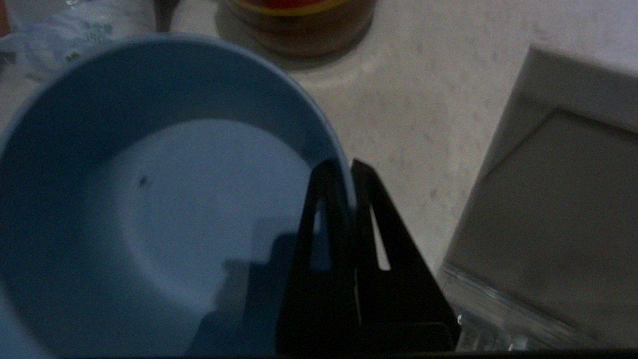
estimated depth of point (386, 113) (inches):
7.1
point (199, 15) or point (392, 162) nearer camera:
point (392, 162)
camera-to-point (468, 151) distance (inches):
6.6
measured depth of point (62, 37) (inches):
6.6
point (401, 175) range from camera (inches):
6.6
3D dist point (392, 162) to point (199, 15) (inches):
6.6
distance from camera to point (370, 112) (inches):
7.1
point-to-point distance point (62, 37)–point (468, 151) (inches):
8.7
